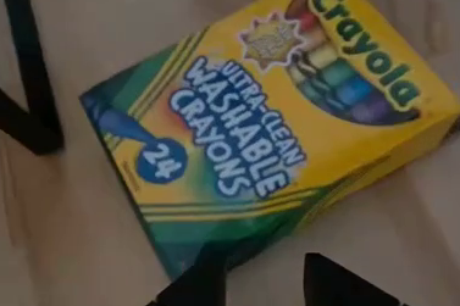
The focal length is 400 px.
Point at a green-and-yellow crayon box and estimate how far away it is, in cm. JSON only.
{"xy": [291, 104], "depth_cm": 12.3}
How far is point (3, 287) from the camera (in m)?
0.13
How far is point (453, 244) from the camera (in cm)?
12.4
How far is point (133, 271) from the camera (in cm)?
12.9
